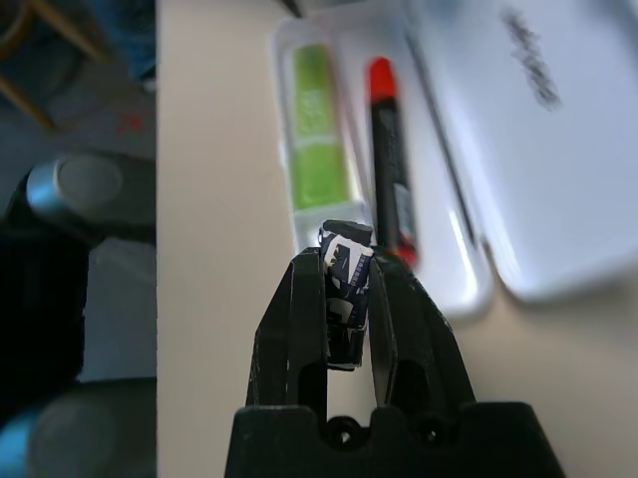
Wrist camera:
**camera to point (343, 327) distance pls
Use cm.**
around 11.3cm

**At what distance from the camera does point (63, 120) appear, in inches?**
around 45.7in

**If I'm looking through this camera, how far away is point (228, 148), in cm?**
around 22.7cm

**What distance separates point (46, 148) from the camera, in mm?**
around 1137mm

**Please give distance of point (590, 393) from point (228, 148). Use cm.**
around 20.9cm

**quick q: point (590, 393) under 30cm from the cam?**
yes

